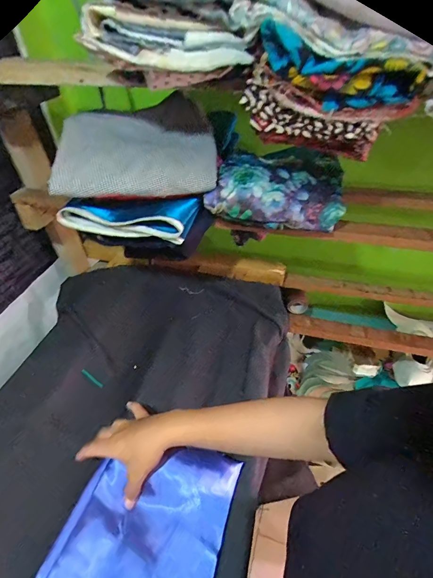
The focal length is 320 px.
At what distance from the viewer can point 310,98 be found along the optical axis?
369 millimetres

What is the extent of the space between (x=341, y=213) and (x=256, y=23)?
0.264 m

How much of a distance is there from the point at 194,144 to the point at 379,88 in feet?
0.936

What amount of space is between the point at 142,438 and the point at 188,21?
0.506 meters

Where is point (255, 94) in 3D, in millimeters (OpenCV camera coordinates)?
(48, -241, 399)

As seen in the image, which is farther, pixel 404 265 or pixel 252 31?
pixel 404 265

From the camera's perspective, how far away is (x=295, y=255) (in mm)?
1001

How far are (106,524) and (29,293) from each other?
2.027 feet

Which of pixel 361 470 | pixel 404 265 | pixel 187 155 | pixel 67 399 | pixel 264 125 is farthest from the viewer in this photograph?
pixel 404 265

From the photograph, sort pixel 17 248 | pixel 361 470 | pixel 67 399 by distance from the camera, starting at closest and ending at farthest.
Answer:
pixel 361 470 → pixel 67 399 → pixel 17 248

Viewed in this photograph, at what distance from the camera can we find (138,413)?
476 millimetres

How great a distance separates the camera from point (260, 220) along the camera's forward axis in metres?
0.500

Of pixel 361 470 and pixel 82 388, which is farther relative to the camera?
pixel 82 388

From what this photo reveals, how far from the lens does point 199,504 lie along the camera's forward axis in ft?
1.307

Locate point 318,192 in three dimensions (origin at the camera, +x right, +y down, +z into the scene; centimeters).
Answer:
(15.6, -14.8, 49.4)

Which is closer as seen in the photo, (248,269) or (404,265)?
(248,269)

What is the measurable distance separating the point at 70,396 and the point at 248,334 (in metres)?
0.350

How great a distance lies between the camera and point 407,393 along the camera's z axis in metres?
0.314

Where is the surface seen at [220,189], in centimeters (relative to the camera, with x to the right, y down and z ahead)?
(0.6, -15.6, 50.1)

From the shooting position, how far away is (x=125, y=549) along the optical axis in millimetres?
379

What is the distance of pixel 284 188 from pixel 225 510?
0.447 metres

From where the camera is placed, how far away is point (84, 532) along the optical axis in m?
0.395

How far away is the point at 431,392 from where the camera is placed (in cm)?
30.3
